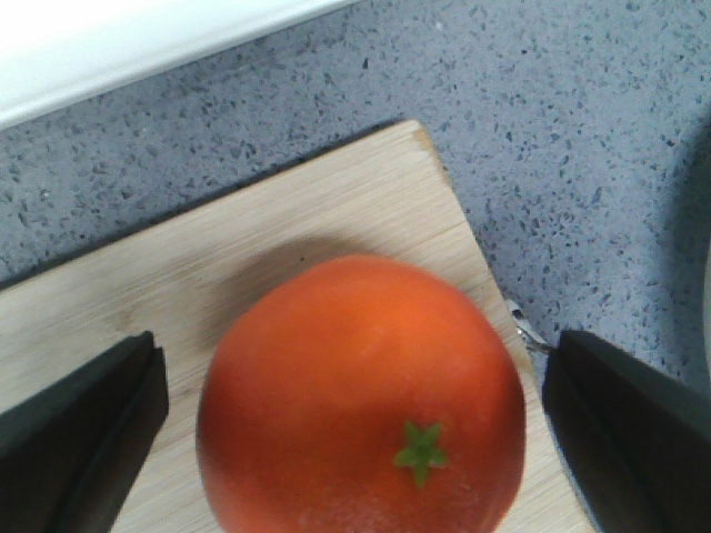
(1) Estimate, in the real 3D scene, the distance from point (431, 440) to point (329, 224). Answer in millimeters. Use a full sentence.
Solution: Point (329, 224) lies at a distance from point (431, 440) of about 70 mm.
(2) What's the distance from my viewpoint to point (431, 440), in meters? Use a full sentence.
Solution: The range from the camera to point (431, 440) is 0.099 m.
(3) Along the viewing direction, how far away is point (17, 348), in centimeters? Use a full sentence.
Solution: From the viewpoint of this photo, point (17, 348) is 13.6 cm away.
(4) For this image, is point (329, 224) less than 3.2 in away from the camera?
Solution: no
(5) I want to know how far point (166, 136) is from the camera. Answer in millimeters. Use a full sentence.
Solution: From the lens, point (166, 136) is about 160 mm away.
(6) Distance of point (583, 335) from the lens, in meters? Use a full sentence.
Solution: The camera is separated from point (583, 335) by 0.093 m.
